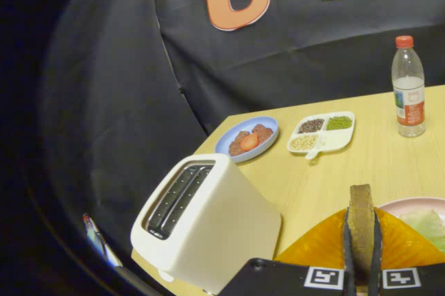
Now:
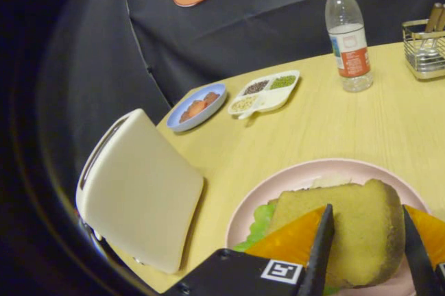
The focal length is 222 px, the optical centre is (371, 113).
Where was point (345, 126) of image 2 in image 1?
[410, 168]
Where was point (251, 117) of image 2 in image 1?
[316, 157]
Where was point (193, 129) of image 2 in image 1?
[248, 161]
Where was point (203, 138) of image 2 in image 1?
[265, 172]
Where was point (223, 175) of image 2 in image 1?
[298, 211]
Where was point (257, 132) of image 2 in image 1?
[324, 171]
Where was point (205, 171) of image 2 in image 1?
[278, 207]
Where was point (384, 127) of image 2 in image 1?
[442, 169]
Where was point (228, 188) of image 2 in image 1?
[306, 223]
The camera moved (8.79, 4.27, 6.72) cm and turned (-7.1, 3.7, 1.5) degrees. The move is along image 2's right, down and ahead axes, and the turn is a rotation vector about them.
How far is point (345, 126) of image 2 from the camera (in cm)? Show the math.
In image 1: (410, 168)
Lens distortion: too large to triangulate
Depth by eye ≈ 33.8 cm
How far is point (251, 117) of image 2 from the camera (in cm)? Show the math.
In image 1: (316, 157)
Lens distortion: too large to triangulate
Depth by eye ≈ 40.1 cm
